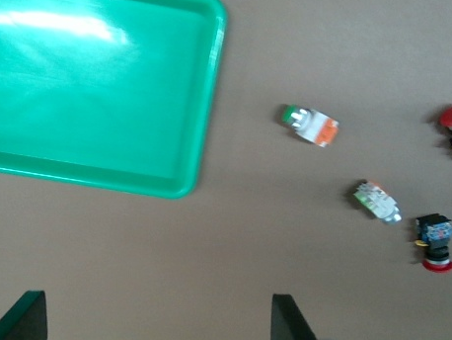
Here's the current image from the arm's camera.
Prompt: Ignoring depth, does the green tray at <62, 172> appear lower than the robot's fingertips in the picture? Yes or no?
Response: No.

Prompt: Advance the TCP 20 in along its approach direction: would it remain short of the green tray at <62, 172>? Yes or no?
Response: No.

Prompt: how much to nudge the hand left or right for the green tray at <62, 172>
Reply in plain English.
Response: For the green tray at <62, 172>: 5.8 in to the left.

